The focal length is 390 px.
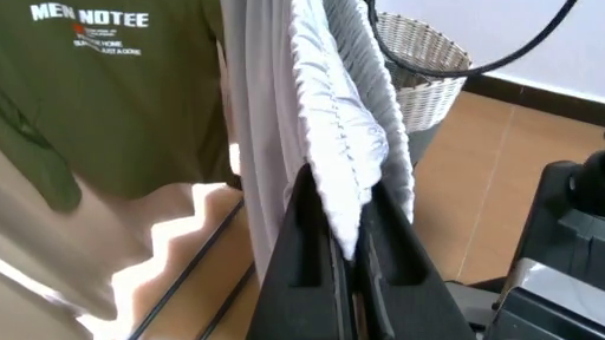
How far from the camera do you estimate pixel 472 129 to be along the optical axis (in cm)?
133.4

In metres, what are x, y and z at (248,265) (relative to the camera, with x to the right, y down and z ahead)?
(-0.152, 0.269, 1.083)

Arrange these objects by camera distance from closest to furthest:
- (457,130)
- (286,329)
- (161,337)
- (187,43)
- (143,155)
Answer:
1. (286,329)
2. (187,43)
3. (143,155)
4. (161,337)
5. (457,130)

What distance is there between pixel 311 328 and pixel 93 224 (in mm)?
943

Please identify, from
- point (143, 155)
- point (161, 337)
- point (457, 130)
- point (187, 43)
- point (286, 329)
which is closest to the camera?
point (286, 329)

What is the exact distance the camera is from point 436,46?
97.4cm

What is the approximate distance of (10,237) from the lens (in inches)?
27.03

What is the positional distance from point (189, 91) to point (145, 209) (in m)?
0.55

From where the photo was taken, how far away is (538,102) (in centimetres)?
138.6

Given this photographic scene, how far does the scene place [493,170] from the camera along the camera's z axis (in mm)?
1221

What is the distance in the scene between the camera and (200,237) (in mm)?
1140

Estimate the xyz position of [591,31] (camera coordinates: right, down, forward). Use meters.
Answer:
(0.918, -0.441, 1.215)

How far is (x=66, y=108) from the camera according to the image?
1.915 feet

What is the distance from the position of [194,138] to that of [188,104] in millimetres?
76

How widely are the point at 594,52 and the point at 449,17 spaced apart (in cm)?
48.3

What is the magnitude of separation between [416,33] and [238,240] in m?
0.75

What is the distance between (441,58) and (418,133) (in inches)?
8.39

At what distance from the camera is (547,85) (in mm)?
1389

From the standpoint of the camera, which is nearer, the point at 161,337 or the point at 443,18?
the point at 161,337

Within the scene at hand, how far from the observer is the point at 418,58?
104.4cm

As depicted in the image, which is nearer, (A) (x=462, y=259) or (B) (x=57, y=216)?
(B) (x=57, y=216)

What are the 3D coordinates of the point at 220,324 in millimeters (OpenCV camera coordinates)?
(-214, 401, 987)

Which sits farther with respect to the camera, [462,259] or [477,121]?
[477,121]
